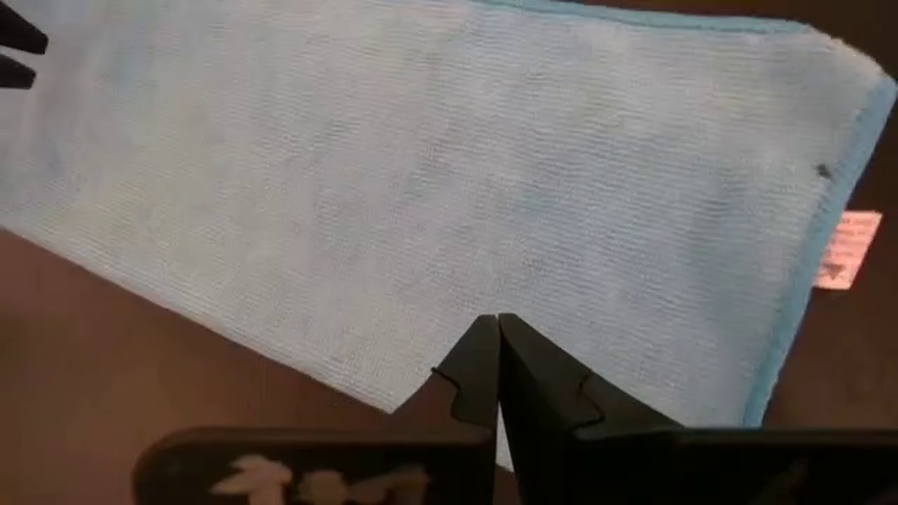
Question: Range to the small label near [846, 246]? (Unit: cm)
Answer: about 12.2 cm

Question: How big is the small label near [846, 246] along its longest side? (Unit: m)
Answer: about 0.023 m

